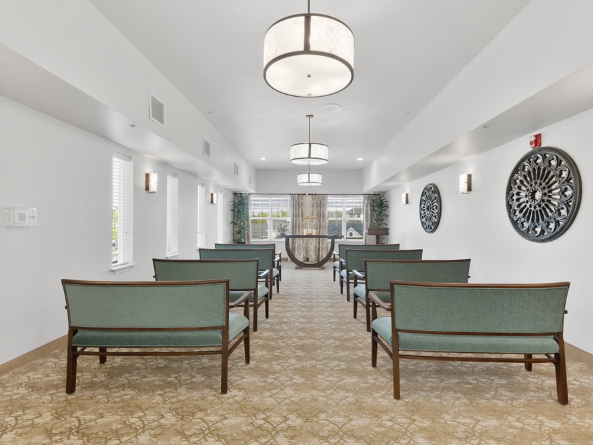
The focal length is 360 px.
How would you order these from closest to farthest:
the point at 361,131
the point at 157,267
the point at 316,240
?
the point at 157,267
the point at 361,131
the point at 316,240

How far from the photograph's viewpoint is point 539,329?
7.18ft

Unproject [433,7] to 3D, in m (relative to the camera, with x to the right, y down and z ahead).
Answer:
(1.01, -1.59, 2.63)

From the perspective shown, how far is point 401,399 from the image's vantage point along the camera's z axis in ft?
7.55

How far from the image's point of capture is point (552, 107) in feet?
9.18

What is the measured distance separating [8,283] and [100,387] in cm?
114

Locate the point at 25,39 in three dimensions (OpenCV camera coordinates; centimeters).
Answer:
(-157, -106, 214)

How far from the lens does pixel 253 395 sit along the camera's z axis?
2388 mm

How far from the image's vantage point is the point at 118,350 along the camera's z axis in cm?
327

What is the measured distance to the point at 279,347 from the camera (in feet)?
10.9

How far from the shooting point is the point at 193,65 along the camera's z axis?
12.0ft

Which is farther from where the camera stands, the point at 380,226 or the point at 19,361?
the point at 380,226

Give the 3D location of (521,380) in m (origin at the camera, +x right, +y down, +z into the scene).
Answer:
(1.64, 1.15, 2.56)

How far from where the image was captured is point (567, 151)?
10.2 feet

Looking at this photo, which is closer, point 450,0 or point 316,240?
point 450,0

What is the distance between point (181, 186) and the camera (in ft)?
21.4

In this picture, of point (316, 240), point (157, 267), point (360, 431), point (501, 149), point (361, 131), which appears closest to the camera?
point (360, 431)

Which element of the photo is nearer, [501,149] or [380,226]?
[501,149]

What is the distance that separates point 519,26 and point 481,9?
0.35m

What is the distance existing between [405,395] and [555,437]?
82cm

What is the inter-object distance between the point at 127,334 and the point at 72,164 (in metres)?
2.04

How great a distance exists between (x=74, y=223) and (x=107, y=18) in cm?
192

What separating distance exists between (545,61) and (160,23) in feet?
9.52
